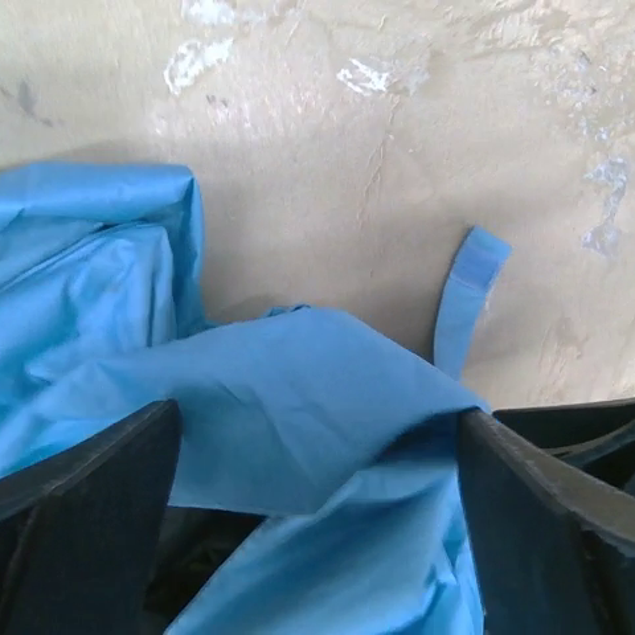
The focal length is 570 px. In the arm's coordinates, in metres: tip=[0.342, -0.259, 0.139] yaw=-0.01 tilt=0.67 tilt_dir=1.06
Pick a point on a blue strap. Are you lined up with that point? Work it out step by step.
Blue strap: at (483, 252)
Going straight down, the gripper lands at: (316, 414)
Offset right in the picture: about 0.138 m
Offset up in the picture: about 0.019 m
Picture right, in the arm's axes = (cos(yaw), sin(yaw)) = (cos(-0.01), sin(-0.01)) = (1.000, -0.010)
Picture up, in the arm's axes = (-sin(yaw), cos(yaw)) = (0.010, 1.000)
Move = offset right * picture right + offset up * picture up = 0.138 * (1.000, -0.010) + 0.019 * (0.010, 1.000) = (0.138, 0.018) m
New position = tip + move = (0.342, -0.259) + (0.138, 0.018) = (0.480, -0.241) m
Length of the move = sqrt(0.138^2 + 0.018^2) = 0.139 m
Lined up (within 0.02 m)? 0.139 >= 0.02, so no
